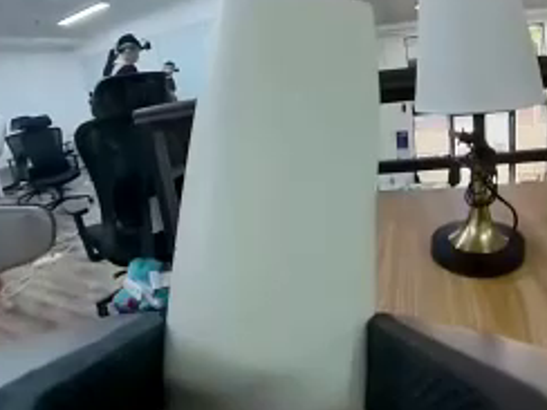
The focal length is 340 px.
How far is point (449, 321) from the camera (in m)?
0.313
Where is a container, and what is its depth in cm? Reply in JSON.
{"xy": [270, 243], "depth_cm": 8.8}
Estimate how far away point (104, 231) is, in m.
1.434
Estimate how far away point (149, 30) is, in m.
6.119
